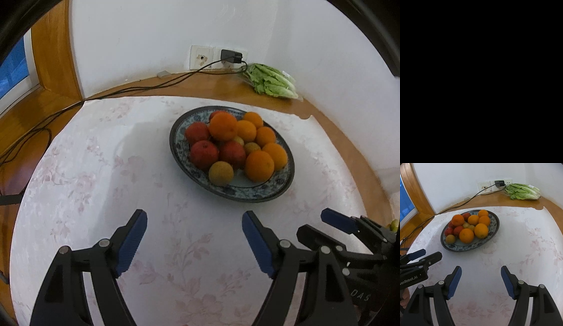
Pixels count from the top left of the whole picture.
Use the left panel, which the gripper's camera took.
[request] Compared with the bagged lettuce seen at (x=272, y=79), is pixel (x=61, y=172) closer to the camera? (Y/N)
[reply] Y
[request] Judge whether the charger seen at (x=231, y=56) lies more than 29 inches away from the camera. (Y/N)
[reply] N
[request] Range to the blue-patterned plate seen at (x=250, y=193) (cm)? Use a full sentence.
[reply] Seen from the camera, the blue-patterned plate seen at (x=250, y=193) lies at a depth of 15.9 centimetres.
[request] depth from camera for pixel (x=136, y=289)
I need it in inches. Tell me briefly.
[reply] Pixel (x=136, y=289) lies at roughly 3.9 inches from the camera.
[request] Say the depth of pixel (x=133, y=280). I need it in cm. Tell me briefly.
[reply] The depth of pixel (x=133, y=280) is 10.2 centimetres.
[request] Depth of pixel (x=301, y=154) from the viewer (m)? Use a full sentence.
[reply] Relative to the camera, pixel (x=301, y=154) sits at a depth of 0.225 metres.
